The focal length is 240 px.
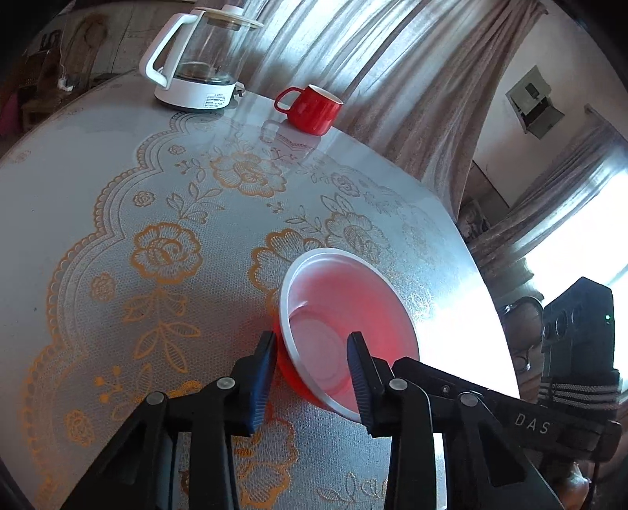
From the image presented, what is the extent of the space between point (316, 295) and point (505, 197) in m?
2.892

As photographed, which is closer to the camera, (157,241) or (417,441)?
(417,441)

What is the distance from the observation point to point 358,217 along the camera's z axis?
32.3 centimetres

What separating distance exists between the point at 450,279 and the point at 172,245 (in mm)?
433

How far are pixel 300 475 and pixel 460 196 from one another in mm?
2098

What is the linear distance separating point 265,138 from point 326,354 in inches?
12.48

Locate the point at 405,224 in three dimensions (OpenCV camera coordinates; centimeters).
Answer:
(17.0, -9.0, 40.6)

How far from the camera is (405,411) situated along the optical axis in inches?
2.30

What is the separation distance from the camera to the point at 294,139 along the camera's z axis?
368mm

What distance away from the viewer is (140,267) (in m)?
0.139

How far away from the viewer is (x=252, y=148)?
0.949 feet

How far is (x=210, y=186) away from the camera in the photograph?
0.702 feet

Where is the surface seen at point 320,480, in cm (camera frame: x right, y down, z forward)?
(0.6, 14.3, 12.1)

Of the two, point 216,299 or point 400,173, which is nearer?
point 216,299

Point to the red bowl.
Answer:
(345, 326)

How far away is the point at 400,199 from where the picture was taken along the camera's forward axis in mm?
465

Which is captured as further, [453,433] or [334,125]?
[334,125]

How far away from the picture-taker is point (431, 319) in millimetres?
291
